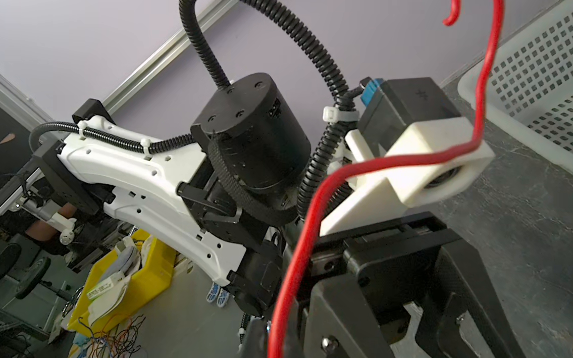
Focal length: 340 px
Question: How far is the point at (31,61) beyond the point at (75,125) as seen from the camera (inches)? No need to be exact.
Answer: 7

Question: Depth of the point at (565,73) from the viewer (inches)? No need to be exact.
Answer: 20

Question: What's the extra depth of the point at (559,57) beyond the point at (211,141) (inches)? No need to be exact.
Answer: 11

